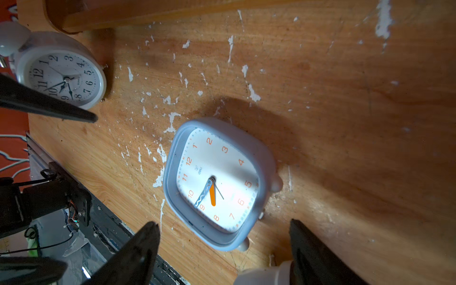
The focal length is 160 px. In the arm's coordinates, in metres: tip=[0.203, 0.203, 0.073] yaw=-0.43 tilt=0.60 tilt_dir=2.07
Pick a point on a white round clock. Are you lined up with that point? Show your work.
White round clock: pixel (220, 177)
Spot straight below the gripper: (245, 203)
Error right in the image ≈ -0.023 m
Error up in the image ≈ 0.016 m
Image right, in the arm's axes = (cos(yaw), sin(yaw)) = (cos(-0.43), sin(-0.43)) = (0.909, -0.417)
Image up, in the arm's axes = (-sin(yaw), cos(yaw)) = (0.417, 0.909)
Move = error right × image right + error up × image up = -0.023 × (0.909, -0.417) + 0.016 × (0.417, 0.909) = (-0.014, 0.024) m
New position = tip + move = (0.203, 0.203) + (-0.014, 0.024) = (0.189, 0.227) m
Distance to move = √((-0.014)² + 0.024²) = 0.028 m
Lined up (within 0.02 m)? 0.028 ≥ 0.02, so no
